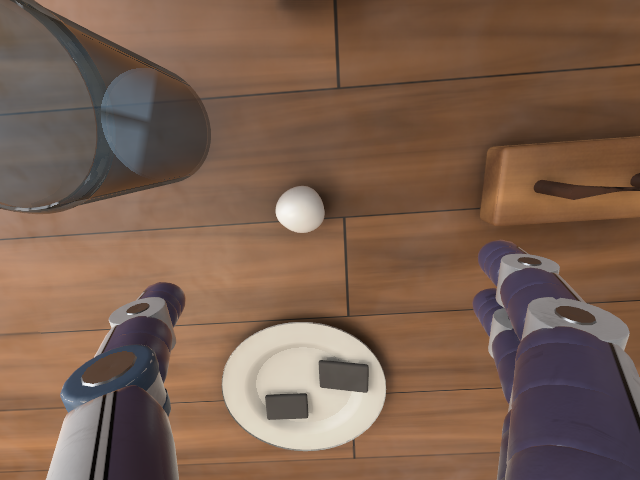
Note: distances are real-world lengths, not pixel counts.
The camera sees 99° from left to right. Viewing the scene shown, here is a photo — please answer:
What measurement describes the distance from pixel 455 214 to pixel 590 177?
0.092 metres

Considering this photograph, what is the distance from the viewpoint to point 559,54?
20.0cm

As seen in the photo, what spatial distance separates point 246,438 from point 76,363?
202 millimetres

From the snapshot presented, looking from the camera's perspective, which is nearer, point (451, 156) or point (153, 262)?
point (451, 156)

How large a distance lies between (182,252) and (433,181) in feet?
0.750

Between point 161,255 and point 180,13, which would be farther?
point 161,255

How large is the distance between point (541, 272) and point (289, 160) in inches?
7.24

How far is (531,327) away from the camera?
67 millimetres

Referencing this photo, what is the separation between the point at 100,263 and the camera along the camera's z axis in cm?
25.6

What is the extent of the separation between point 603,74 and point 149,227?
37.9 cm

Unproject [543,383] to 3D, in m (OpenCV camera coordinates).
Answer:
(0.040, 0.026, 0.050)

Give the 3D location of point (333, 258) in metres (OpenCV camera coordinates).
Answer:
(0.012, 0.017, 0.252)

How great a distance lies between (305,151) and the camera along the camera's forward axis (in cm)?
22.3

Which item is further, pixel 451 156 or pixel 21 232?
pixel 21 232

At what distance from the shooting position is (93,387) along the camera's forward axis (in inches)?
2.64

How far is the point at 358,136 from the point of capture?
219mm

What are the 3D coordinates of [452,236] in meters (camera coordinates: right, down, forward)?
(0.117, -0.003, 0.245)

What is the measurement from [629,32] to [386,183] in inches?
7.68

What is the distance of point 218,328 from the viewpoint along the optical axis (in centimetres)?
27.7

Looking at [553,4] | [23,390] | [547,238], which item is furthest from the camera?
[23,390]

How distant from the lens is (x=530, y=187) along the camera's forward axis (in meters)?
0.206

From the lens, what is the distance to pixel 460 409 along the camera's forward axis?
30.8 centimetres

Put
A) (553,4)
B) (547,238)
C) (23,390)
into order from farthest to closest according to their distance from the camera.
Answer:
(23,390), (547,238), (553,4)
